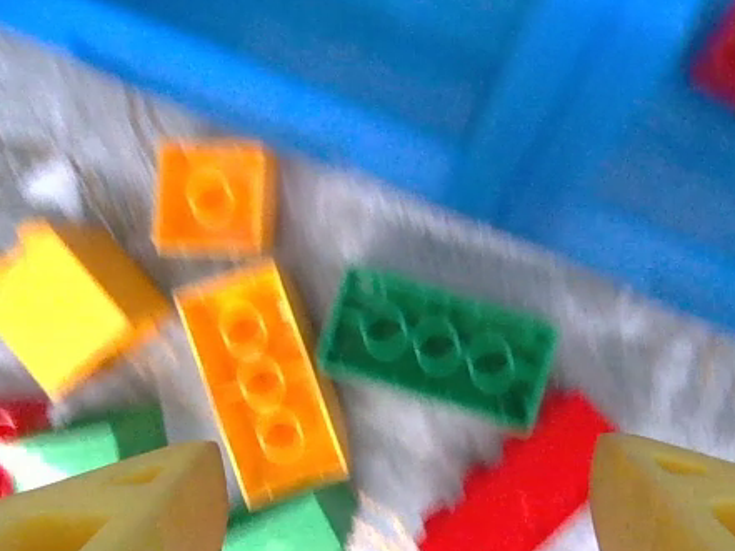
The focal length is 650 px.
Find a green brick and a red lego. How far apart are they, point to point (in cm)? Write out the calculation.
Green brick: at (402, 332), depth ≈ 18.8 cm
Red lego: at (520, 498), depth ≈ 17.5 cm
Difference across the image ≈ 5.4 cm
Depth difference = 18.8 - 17.5 = 1.3 cm
Straight-line distance = sqrt(difference across the image^2 + depth difference^2) = sqrt(5.4^2 + 1.3^2) = 5.6 cm
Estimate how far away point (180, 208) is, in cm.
19.3
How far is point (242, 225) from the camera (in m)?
0.192
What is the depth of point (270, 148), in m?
0.196
